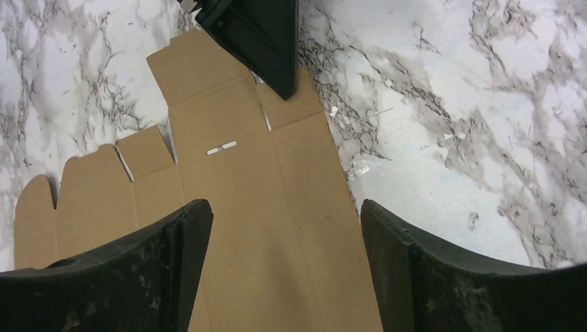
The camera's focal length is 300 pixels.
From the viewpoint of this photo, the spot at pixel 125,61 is 30.9 centimeters away.
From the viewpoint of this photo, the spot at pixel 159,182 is 27.5 centimeters away.
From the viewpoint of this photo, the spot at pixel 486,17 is 22.3 centimeters away.
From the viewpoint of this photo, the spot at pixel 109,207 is 28.5 centimeters away.
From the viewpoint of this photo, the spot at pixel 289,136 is 24.9 centimeters away.
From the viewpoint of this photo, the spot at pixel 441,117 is 22.1 centimeters away.
